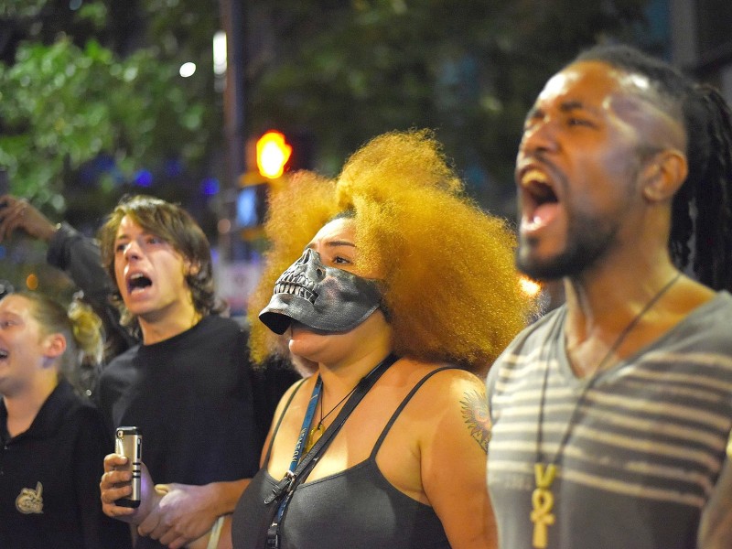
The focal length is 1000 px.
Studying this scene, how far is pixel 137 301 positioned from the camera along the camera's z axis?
4.18m

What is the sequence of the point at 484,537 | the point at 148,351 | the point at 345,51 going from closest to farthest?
1. the point at 484,537
2. the point at 148,351
3. the point at 345,51

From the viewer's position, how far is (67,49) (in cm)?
1054

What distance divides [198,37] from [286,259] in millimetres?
10161

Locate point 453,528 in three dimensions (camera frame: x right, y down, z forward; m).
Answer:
(0.24, 0.69, 2.73)

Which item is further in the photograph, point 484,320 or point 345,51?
point 345,51

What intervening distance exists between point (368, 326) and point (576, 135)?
1387 millimetres

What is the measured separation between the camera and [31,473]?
4.17 metres

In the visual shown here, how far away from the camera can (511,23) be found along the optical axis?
13016mm

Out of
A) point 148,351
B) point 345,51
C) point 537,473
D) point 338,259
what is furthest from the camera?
point 345,51

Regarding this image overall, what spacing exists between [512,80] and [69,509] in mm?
10356

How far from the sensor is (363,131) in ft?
43.9

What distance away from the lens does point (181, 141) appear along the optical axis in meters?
13.3

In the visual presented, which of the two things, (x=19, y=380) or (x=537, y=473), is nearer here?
(x=537, y=473)

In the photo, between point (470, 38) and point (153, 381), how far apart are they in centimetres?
979

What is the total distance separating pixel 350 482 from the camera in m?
2.80

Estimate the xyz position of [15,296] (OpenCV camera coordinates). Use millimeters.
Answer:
(-1643, 101, 4668)

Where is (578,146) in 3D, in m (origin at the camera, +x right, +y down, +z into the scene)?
(0.39, -0.24, 1.85)

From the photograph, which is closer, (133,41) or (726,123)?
(726,123)

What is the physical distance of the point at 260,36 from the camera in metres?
15.7

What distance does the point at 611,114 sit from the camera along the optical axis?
1.85 metres

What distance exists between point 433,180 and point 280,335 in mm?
789

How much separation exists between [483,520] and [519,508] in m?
0.81
